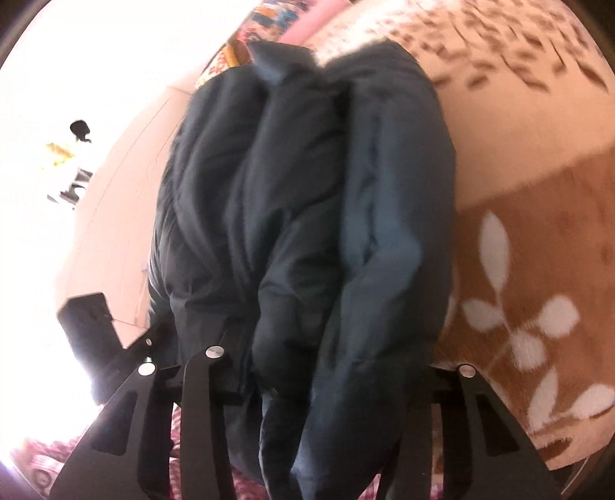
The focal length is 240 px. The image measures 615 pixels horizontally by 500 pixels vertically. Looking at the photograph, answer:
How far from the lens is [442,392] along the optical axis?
6.3 centimetres

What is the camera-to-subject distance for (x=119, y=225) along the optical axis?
931 millimetres

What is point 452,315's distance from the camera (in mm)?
106

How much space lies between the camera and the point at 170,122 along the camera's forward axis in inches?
48.67

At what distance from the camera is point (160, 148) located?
1166mm

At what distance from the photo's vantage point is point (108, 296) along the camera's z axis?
31.97 inches

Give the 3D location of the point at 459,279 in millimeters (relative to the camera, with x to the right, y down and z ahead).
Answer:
(82, 15, 108)

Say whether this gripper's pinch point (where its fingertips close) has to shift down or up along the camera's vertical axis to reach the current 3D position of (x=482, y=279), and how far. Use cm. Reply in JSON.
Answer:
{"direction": "up", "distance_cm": 2.2}

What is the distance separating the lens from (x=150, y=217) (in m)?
1.068

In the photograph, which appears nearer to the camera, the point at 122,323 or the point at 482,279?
the point at 482,279

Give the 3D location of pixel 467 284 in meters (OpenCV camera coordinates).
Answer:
(0.084, 0.017, 0.104)

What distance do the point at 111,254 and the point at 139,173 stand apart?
1.634 feet

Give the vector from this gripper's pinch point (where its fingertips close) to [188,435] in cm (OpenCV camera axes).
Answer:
(-3.1, 0.9, -8.9)

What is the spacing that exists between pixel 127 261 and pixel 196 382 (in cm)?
121.8

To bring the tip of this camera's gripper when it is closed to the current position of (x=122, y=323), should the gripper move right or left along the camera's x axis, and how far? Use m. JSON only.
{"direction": "left", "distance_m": 0.872}

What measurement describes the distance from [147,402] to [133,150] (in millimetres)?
1547

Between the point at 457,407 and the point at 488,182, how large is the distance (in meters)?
0.117

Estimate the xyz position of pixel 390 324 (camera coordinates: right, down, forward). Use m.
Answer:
(0.024, 0.021, 0.064)

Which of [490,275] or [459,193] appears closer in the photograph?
[490,275]

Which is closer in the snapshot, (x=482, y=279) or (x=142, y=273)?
(x=482, y=279)

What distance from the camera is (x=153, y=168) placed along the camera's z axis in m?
1.123

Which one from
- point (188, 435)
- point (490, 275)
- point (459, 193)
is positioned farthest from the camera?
point (459, 193)

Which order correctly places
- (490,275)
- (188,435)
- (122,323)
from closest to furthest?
(188,435)
(490,275)
(122,323)

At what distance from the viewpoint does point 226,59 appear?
901 millimetres

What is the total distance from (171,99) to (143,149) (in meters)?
0.535

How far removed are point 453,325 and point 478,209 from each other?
0.215 feet

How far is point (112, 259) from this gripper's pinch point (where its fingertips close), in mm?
1207
